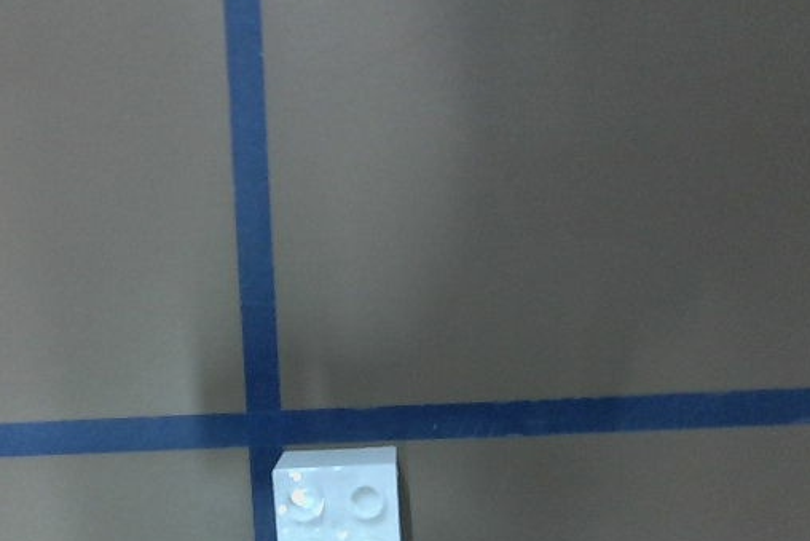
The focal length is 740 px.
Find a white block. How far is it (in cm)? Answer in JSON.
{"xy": [335, 497], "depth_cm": 18.6}
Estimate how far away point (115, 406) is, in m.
0.21
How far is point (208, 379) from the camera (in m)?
0.21
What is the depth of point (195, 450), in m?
0.21
